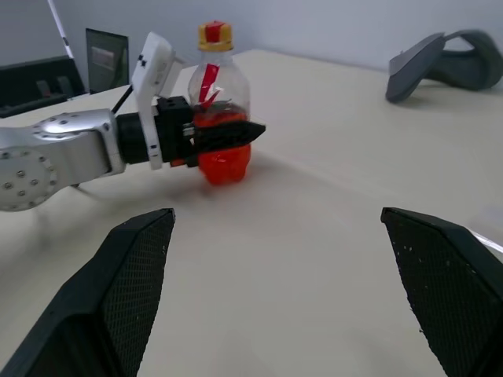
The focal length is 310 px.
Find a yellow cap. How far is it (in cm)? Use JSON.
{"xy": [215, 34], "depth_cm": 27.3}
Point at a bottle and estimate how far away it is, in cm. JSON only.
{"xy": [218, 88], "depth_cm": 29.0}
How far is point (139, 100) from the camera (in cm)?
26.5
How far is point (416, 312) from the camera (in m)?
0.08
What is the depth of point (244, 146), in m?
0.33
